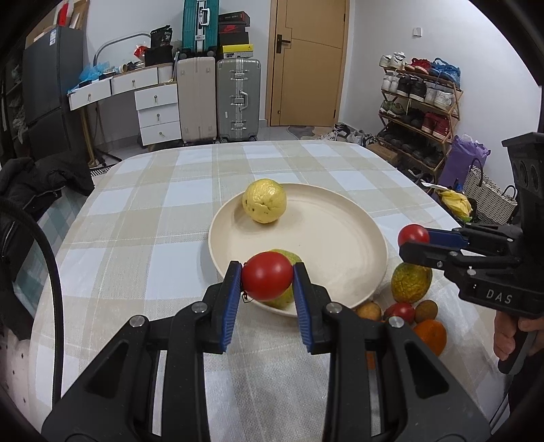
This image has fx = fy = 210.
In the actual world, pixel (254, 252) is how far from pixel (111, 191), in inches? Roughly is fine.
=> approx 13 inches
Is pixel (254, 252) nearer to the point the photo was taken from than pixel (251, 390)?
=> no
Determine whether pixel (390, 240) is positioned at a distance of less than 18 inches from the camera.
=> yes
